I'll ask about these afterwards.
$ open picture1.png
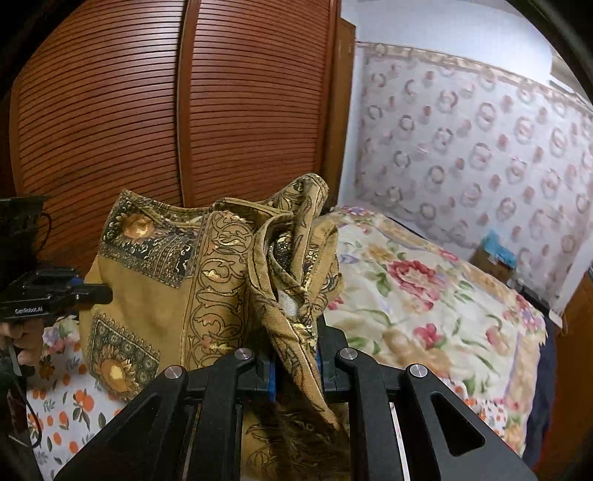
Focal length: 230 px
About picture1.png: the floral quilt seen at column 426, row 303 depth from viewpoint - 0.686 meters
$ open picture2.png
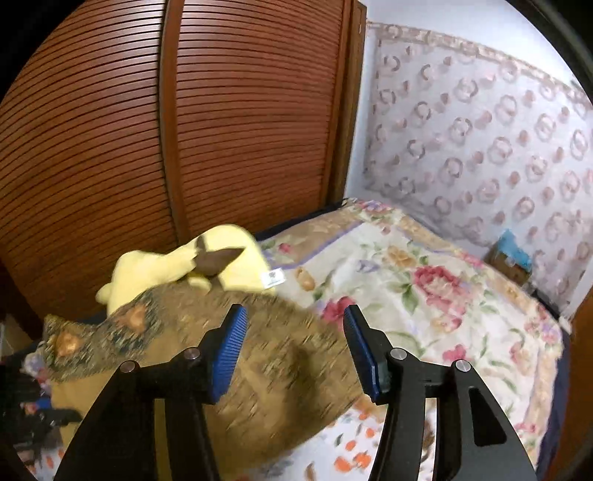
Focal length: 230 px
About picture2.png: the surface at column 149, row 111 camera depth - 0.394 meters
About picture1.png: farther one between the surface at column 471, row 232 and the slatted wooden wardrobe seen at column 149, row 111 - The surface at column 471, row 232
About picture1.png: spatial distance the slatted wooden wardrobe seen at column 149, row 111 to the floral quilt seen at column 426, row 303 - 1.123 meters
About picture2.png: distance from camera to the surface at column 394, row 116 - 1.085 meters
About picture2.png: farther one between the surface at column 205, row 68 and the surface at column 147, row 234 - The surface at column 147, row 234
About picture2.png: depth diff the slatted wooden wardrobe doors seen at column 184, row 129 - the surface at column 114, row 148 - 0.123 meters
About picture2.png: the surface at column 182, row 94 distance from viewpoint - 0.436 meters
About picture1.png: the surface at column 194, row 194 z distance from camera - 0.773 meters
